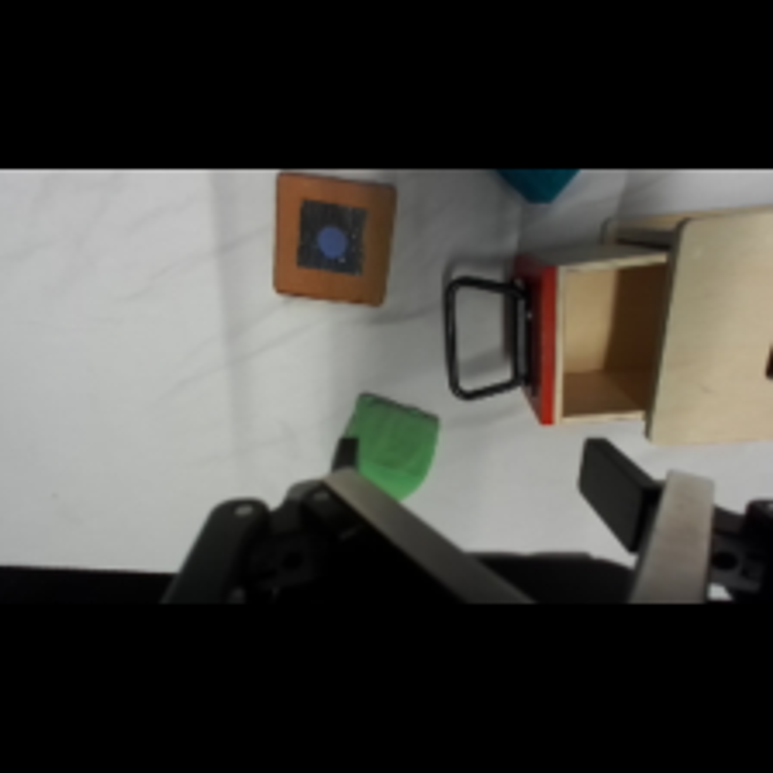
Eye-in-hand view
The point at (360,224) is 1.4 inches above the table.
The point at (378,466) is 1.6 inches above the table.
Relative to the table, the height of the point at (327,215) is 1.4 inches.
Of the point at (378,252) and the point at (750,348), the point at (378,252) is lower.
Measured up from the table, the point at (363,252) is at 1.4 inches.
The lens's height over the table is 14.9 inches.
